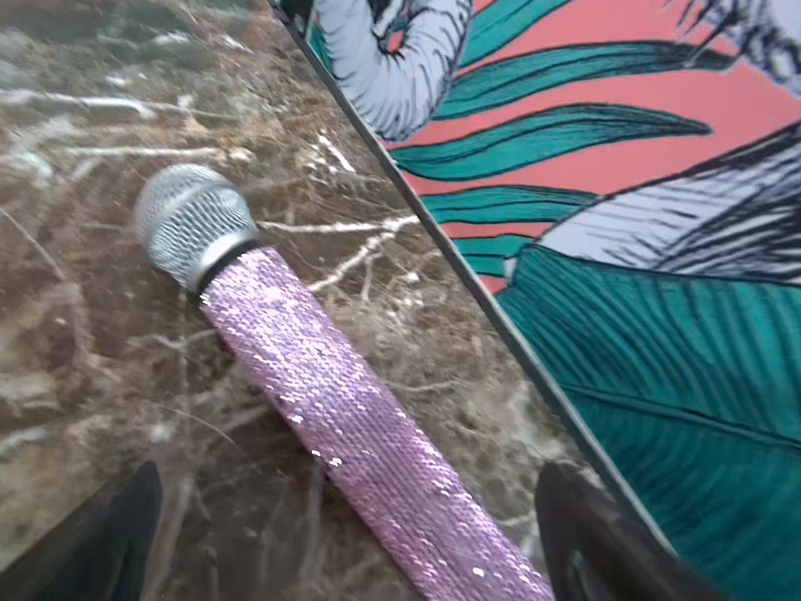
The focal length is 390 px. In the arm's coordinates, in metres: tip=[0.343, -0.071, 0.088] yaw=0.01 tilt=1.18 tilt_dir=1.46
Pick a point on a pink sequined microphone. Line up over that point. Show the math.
Pink sequined microphone: at (334, 390)
Where the gripper would land: (292, 528)
Gap right in the image ≈ 0.005 m
Gap up in the image ≈ 0.036 m
Image right, in the arm's axes = (cos(yaw), sin(yaw)) = (cos(0.01), sin(0.01)) = (1.000, 0.010)
Image up, in the arm's axes = (-sin(yaw), cos(yaw)) = (-0.010, 1.000)
Move = gap right · image right + gap up · image up = 0.005 · (1.000, 0.010) + 0.036 · (-0.010, 1.000) = (0.005, 0.036) m
Goal = tip + move = (0.343, -0.071) + (0.005, 0.036) = (0.348, -0.035) m
Distance to move = √(0.005² + 0.036²) = 0.036 m
Lined up to begin with (within 0.02 m)? 0.036 ≥ 0.02, so no
